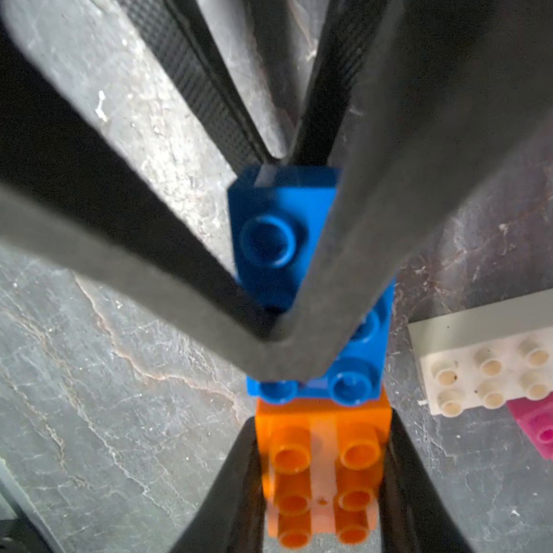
How far must the arm move sideways so the gripper is aligned with the orange brick near (322, 441), in cm?
right: 0.2 cm
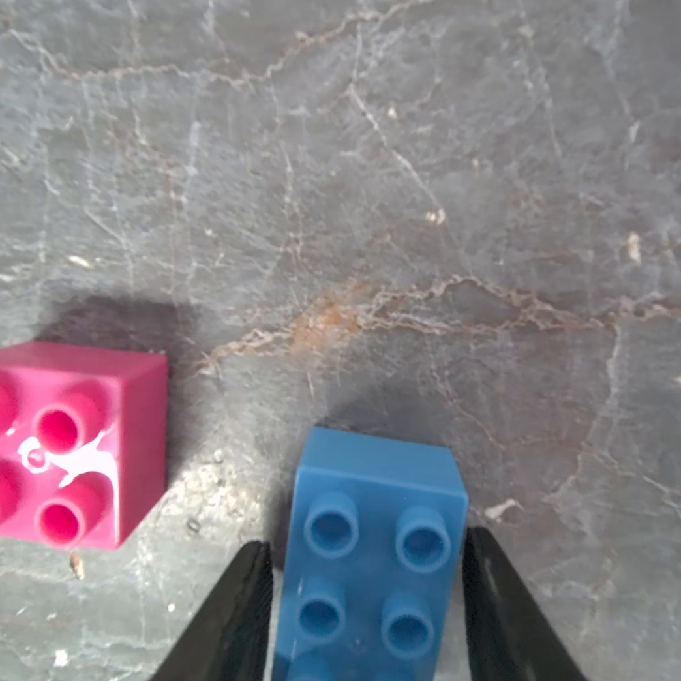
How far must the arm move sideways so the gripper is aligned with the blue brick near (378, 514), in cm?
right: 0.3 cm
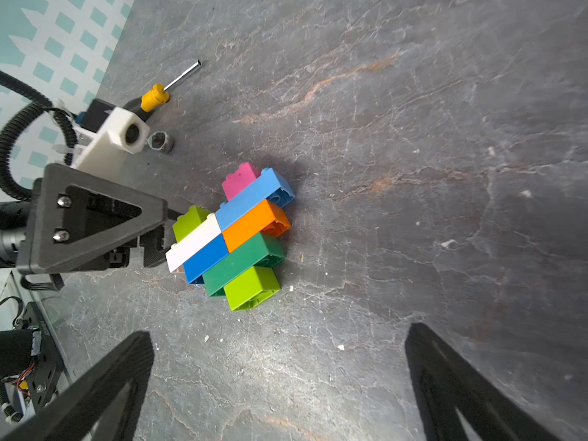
How far must the arm move sideways so the gripper is aligned with the blue brick near (214, 252), in cm?
left: 5.1 cm
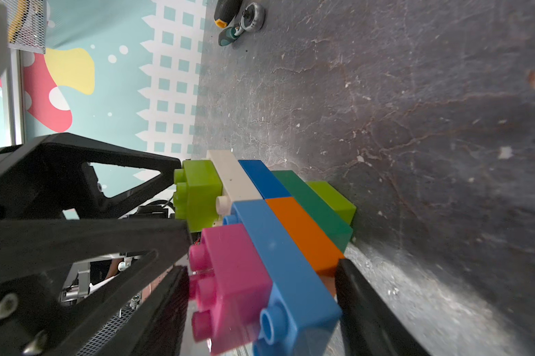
How far must the arm move sideways so the gripper is aligned with the blue brick near (302, 306), in cm?
right: 1.5 cm
